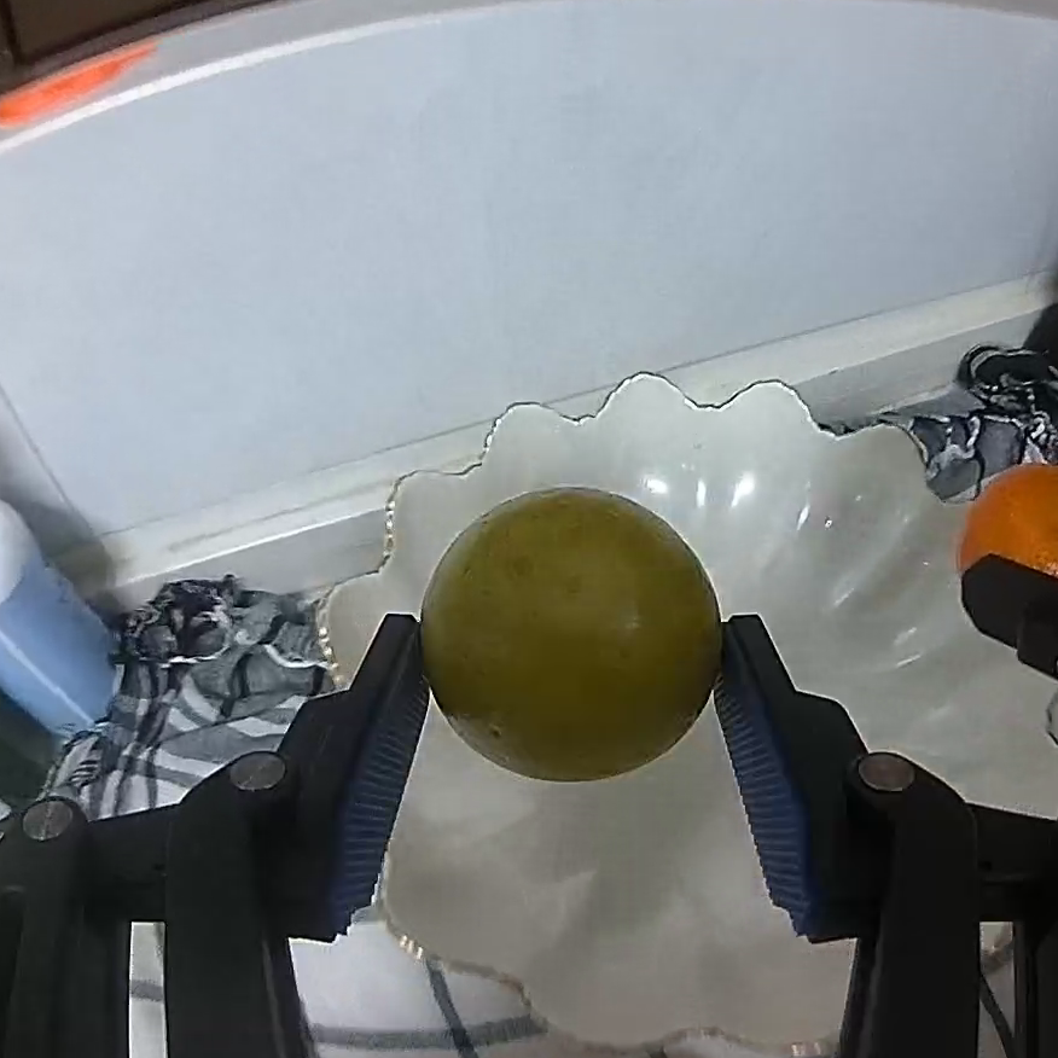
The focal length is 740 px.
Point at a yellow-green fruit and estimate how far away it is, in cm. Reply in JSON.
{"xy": [568, 611], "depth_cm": 9.3}
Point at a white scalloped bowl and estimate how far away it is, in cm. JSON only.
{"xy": [615, 900], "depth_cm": 23.7}
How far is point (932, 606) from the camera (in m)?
0.296
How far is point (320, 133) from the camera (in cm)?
23.3
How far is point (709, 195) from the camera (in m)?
0.311
